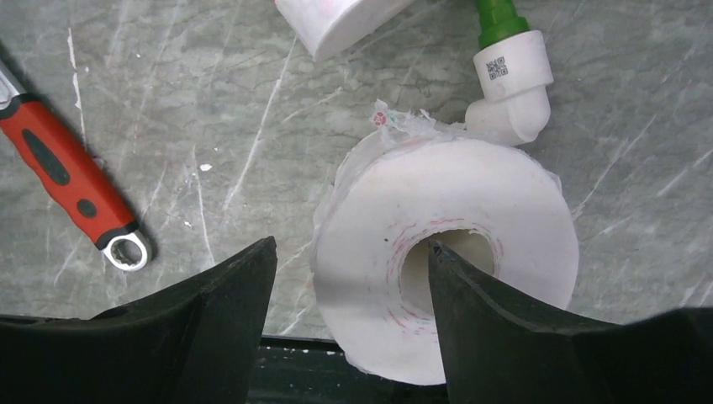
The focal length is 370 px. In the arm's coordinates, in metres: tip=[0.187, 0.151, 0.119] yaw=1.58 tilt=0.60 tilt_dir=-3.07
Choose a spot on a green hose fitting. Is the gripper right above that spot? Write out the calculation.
Green hose fitting: at (504, 24)
Spot straight below the gripper: (349, 246)
Gap right in the picture: about 0.079 m
Gap up in the picture: about 0.097 m
Picture right, in the arm's axes = (cos(yaw), sin(yaw)) = (cos(1.58), sin(1.58)) = (-0.009, 1.000)
Picture up, in the arm's axes = (-sin(yaw), cos(yaw)) = (-1.000, -0.009)
Move = gap right * picture right + gap up * picture up = 0.079 * (-0.009, 1.000) + 0.097 * (-1.000, -0.009) = (-0.098, 0.078) m
New position = tip + move = (0.187, 0.151) + (-0.098, 0.078) = (0.089, 0.229) m
Distance to move = sqrt((-0.098)^2 + 0.078^2) = 0.125 m
Lined up (within 0.02 m)? 0.125 >= 0.02, so no
